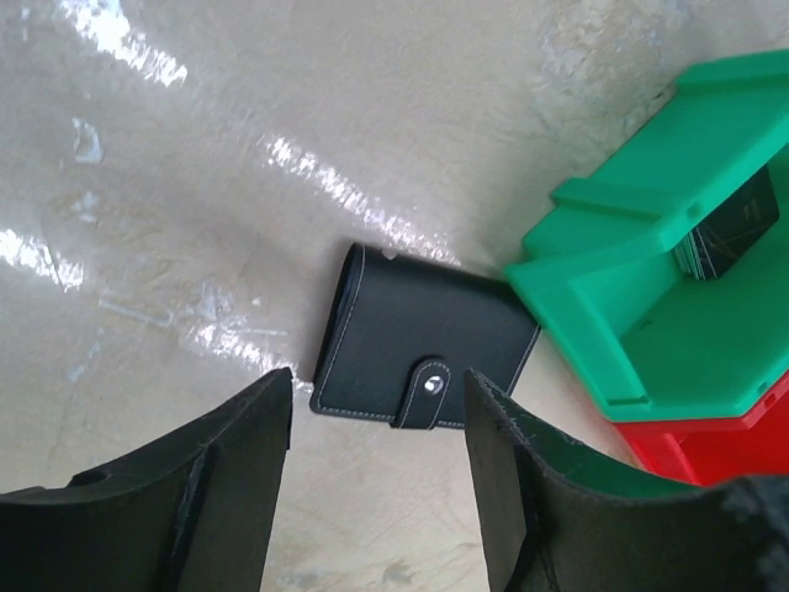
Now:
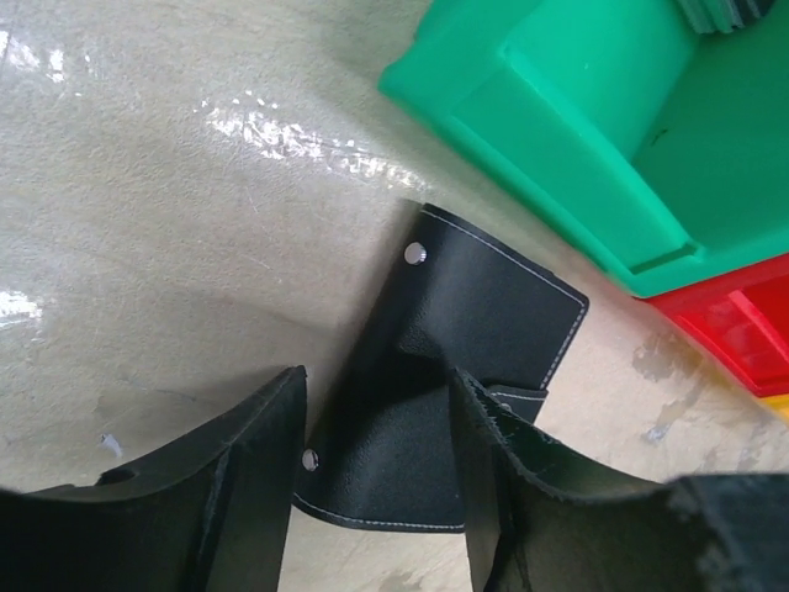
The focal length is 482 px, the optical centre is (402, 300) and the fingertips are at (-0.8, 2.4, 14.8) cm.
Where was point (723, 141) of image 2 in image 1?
[679, 342]
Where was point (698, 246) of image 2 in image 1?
[649, 399]
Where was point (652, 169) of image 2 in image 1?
[634, 346]
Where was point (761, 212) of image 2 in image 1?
[688, 391]
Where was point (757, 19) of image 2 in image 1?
[715, 277]
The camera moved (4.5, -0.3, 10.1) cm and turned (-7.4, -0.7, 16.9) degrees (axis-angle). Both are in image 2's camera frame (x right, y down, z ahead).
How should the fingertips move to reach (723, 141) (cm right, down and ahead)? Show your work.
Match in image 1: (679, 342)
Lens distortion: small
Without the rotation = (679, 342) rotated by (7.4, 0.7, -16.9) degrees = (680, 196)
Parallax in y = 196 − 141 = 55 px
Pixels from centre = 196 − 300 = -104 px
Depth = (focal length × move down − pixels from centre × move ahead) / parallax = (482 × (-0.3) − (-104) × 10.1) / 55 = (-144.6 − (-1050.4)) / 55 = 905.8 / 55 = 16.5 cm
Right of the camera = (x − centre x) × depth / focal length = (723 − 402) × 16.5 / 482 = 11.0 cm
Down from the camera = (y − centre y) × depth / focal length = (141 − 300) × 16.5 / 482 = -5.4 cm
Offset = (right, down, depth) − fingertips = (11.0, -5.4, 16.5) − (-0.8, 2.4, 14.8) = (11.8, -7.8, 1.7) cm
Would the fingertips close on that exact spot? no
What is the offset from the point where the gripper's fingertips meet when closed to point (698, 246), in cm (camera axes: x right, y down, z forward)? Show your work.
Match in image 1: (649, 399)
Lens distortion: small, but the shift is too small to rely on once the turn is undone
Estimated depth ≈ 14.8 cm
Right of the camera = (x − centre x) × depth / focal length = (698 − 402) × 14.8 / 482 = 9.1 cm
Down from the camera = (y − centre y) × depth / focal length = (246 − 300) × 14.8 / 482 = -1.7 cm
Offset = (right, down, depth) − fingertips = (9.1, -1.7, 14.8) − (-0.8, 2.4, 14.8) = (9.9, -4.1, 0.0) cm
Would the fingertips close on that exact spot? no
